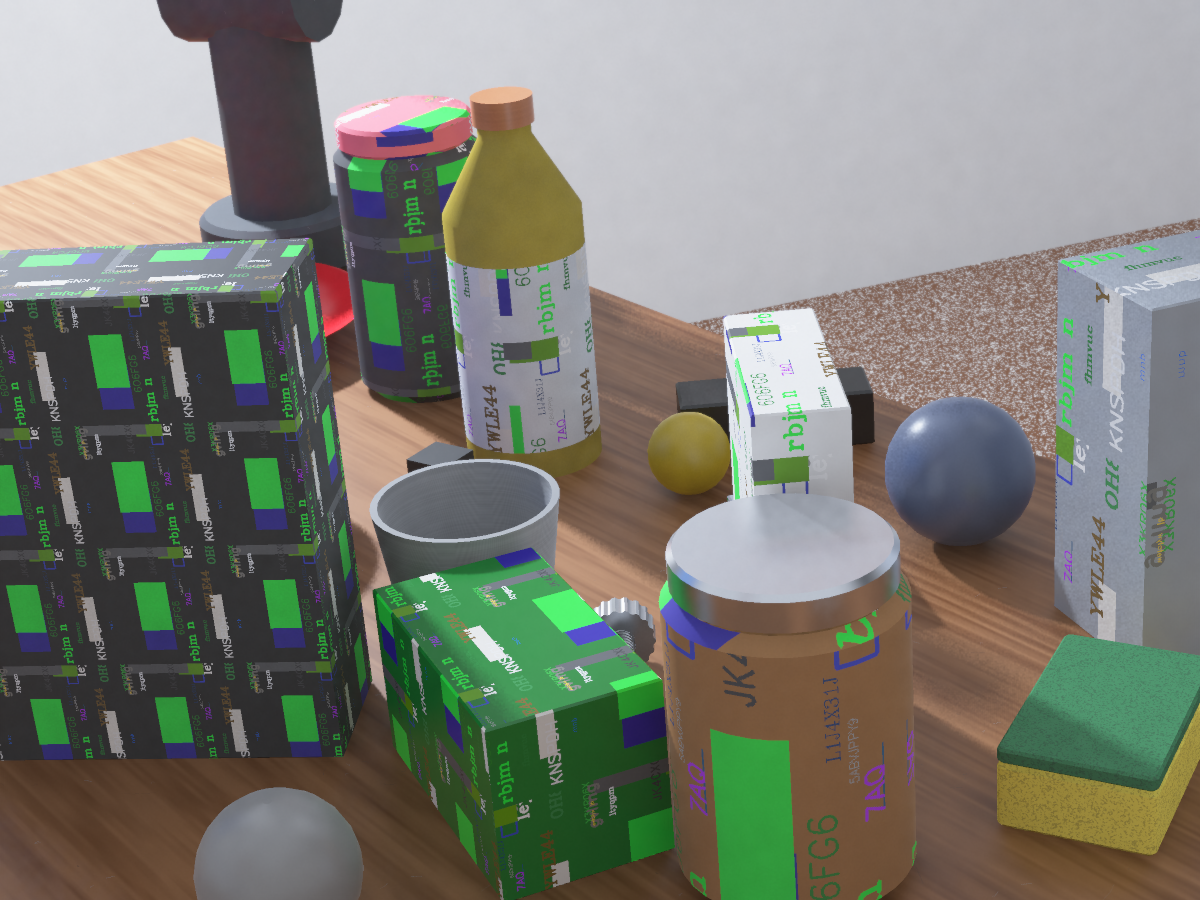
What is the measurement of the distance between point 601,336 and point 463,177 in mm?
228

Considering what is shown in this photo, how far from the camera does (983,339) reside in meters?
3.598

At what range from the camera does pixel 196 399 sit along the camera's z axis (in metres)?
0.805

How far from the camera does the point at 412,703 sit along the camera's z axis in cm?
82.3

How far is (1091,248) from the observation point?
3952mm

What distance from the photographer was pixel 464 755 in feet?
2.527

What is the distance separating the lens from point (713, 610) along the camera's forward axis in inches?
27.69

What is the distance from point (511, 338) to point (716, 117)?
2.645m

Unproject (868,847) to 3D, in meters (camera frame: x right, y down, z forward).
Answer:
(0.090, 0.133, 0.734)

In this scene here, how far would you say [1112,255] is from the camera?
865 millimetres

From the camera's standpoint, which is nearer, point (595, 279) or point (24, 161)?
point (24, 161)

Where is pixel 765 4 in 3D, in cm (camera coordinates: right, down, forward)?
(27.1, -73.0, 359.8)

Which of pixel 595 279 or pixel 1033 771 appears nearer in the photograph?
pixel 1033 771

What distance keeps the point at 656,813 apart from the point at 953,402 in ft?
0.905

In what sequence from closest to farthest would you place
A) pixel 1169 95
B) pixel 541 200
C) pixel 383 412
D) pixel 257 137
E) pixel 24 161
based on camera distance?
1. pixel 541 200
2. pixel 383 412
3. pixel 257 137
4. pixel 24 161
5. pixel 1169 95

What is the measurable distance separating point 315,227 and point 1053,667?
68.8 cm

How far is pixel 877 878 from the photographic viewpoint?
74.1 centimetres

